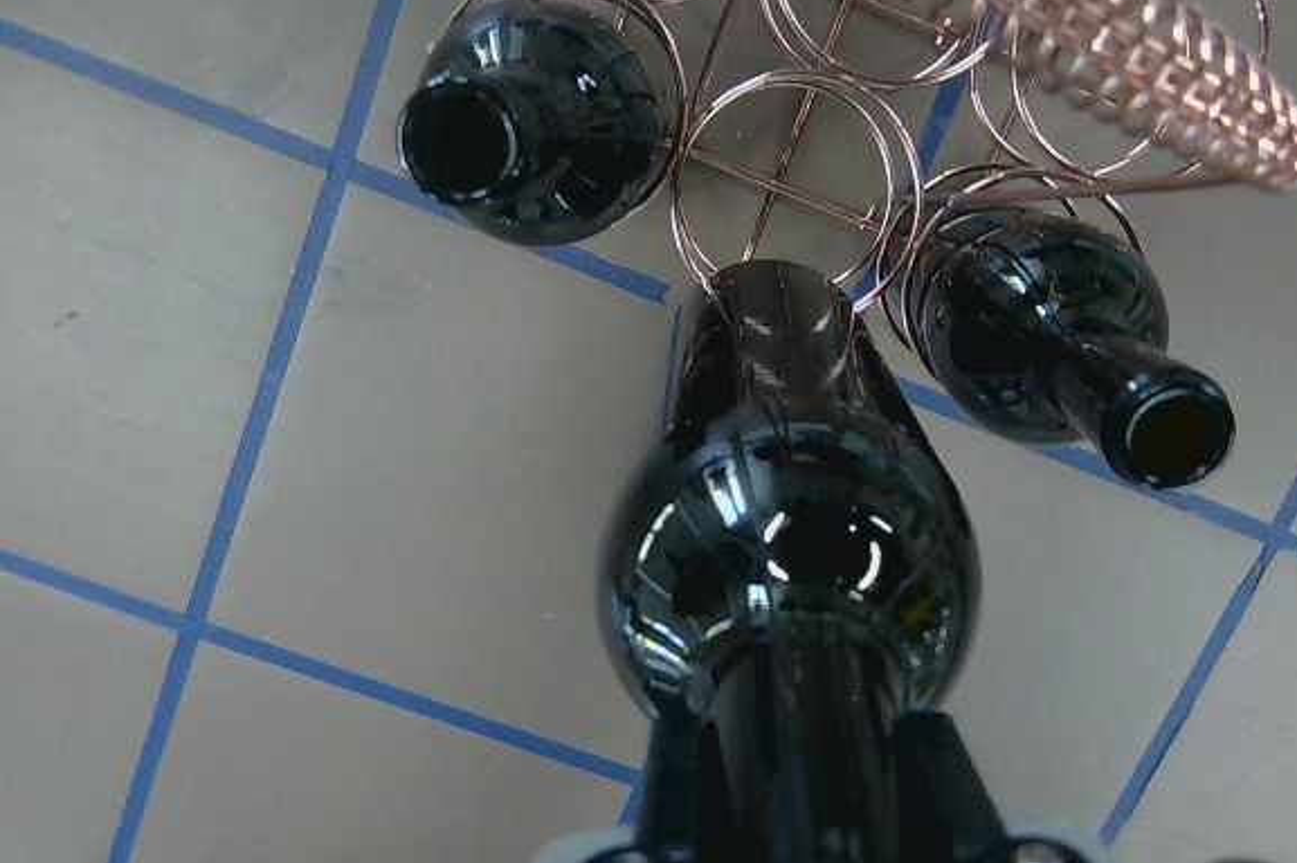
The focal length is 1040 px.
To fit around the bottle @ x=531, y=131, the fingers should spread 7.0 cm.
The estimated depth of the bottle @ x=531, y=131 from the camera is 21.8 cm.
